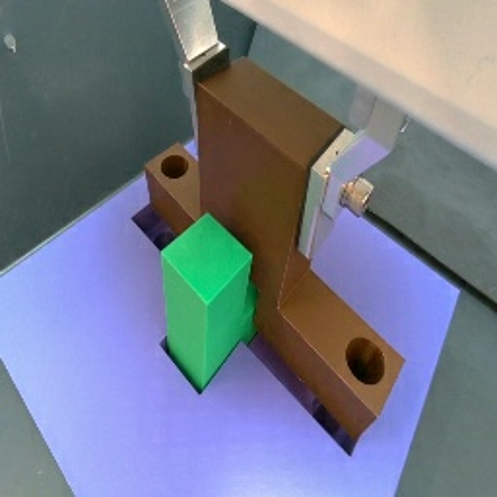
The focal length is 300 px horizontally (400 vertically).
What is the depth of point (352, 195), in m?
0.11
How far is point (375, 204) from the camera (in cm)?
32.4
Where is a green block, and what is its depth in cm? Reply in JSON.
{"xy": [206, 270], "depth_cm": 13.6}
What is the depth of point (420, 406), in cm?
17.3
